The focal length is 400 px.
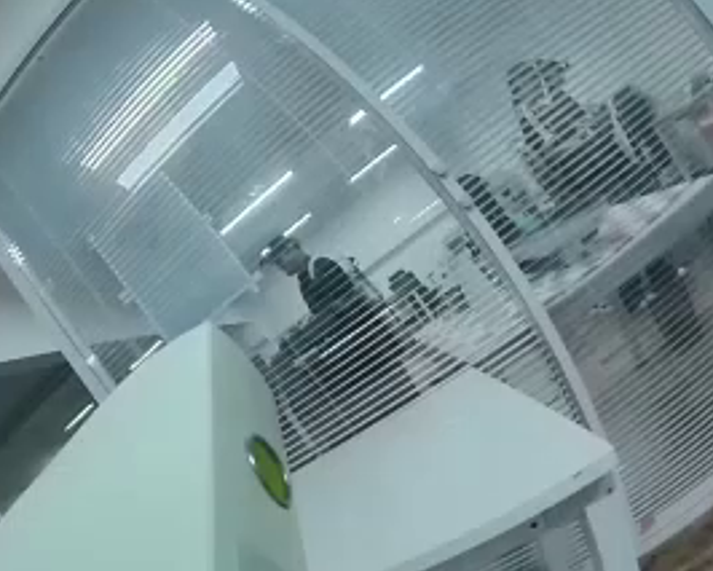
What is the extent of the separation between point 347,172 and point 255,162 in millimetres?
227

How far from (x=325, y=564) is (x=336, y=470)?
354 millimetres

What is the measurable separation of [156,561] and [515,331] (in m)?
1.095

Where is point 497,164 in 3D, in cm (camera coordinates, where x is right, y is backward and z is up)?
(33.6, -106.9, 28.9)

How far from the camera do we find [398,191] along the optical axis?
3.550 feet

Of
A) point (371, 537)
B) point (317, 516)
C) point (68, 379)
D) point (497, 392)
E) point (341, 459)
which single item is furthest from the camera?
point (68, 379)

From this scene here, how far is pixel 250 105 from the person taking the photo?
108.5 cm

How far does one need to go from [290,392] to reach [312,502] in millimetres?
356

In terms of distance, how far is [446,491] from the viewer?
0.539 metres

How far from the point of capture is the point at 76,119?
1.081 metres

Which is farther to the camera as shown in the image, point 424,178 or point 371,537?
point 424,178

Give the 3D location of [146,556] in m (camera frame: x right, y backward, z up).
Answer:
(-0.043, -0.068, -0.059)

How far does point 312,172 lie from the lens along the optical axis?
108.2cm

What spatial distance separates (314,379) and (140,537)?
39.51 inches

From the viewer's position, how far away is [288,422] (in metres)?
1.048

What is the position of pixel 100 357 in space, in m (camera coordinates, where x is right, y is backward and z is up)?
(-0.750, -1.052, -0.179)

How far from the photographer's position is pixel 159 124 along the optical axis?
42.61 inches

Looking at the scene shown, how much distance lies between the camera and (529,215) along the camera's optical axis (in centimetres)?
106.5

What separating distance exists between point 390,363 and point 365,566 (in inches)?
25.01

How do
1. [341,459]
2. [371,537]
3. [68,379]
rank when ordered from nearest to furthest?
[371,537]
[341,459]
[68,379]

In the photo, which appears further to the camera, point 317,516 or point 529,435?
point 317,516

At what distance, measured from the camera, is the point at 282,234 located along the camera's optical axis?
1077 mm

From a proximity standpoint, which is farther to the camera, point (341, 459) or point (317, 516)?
point (341, 459)
